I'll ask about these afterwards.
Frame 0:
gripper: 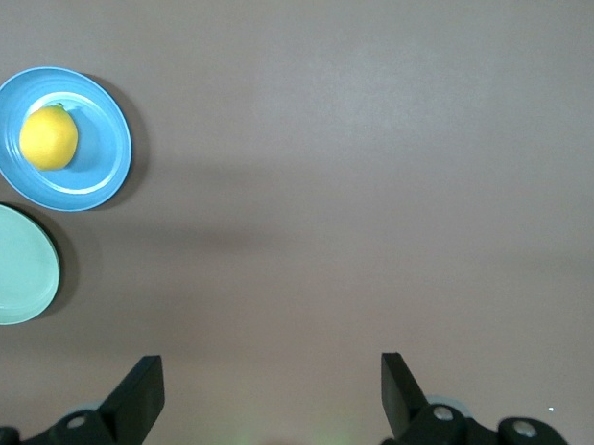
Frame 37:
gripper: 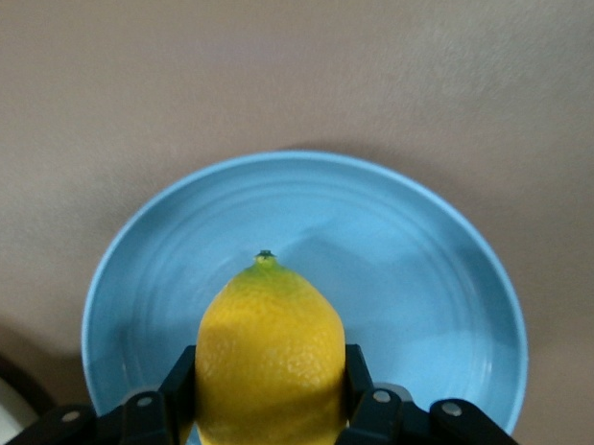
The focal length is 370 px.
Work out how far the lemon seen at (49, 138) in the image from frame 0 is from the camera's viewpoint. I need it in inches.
18.8
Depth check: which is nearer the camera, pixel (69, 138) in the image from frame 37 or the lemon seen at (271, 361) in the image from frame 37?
lemon seen at (271, 361) in the image from frame 37
